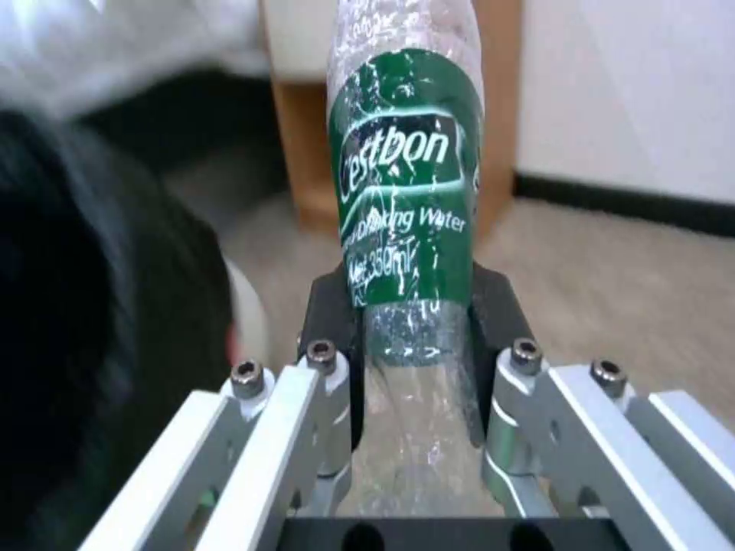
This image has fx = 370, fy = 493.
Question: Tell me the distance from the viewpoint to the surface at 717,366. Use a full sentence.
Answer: Relative to the camera, the surface at 717,366 sits at a depth of 46.6 cm.

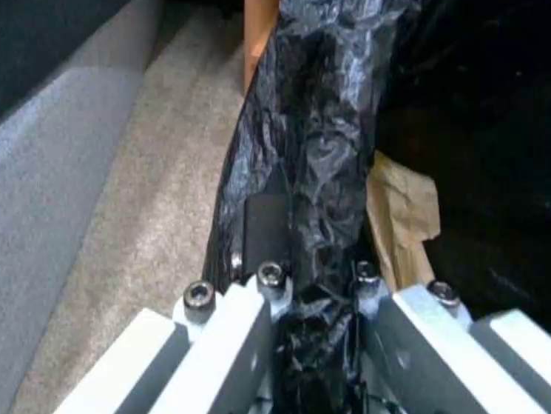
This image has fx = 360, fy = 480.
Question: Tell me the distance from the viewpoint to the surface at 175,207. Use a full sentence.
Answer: Relative to the camera, the surface at 175,207 sits at a depth of 50.3 cm.

